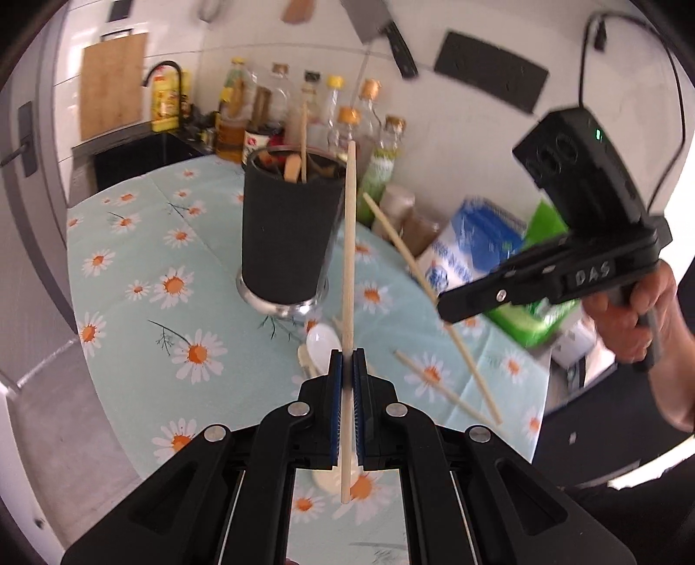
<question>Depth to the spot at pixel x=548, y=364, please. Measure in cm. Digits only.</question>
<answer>37.1</answer>
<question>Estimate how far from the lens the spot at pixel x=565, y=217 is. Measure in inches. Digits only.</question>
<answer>5.9</answer>
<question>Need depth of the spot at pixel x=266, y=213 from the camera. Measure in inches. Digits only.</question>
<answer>8.8</answer>
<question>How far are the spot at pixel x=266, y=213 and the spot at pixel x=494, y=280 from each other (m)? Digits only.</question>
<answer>0.189</answer>
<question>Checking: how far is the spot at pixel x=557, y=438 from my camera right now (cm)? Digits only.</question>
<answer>78.2</answer>
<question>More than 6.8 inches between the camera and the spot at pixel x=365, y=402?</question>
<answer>No.</answer>
